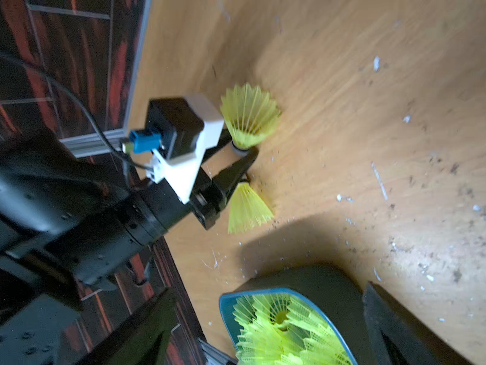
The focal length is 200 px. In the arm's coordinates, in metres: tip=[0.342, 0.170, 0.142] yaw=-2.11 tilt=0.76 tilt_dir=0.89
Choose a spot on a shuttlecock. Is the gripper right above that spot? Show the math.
Shuttlecock: pixel (249, 110)
Spot straight below the gripper: (365, 199)
Gap right in the picture ≈ -0.137 m
Gap up in the picture ≈ 0.067 m
Picture right, in the arm's axes = (cos(yaw), sin(yaw)) = (cos(-2.11), sin(-2.11)) = (-0.513, -0.858)
Picture up, in the arm's axes = (-sin(yaw), cos(yaw)) = (0.858, -0.513)
Move = gap right × picture right + gap up × picture up = -0.137 × (-0.513, -0.858) + 0.067 × (0.858, -0.513) = (0.128, 0.083) m
Target = tip + move = (0.342, 0.170) + (0.128, 0.083) = (0.470, 0.253) m
Length of the move = √(0.128² + 0.083²) = 0.153 m
Lined up (within 0.02 m)? 0.153 ≥ 0.02, so no
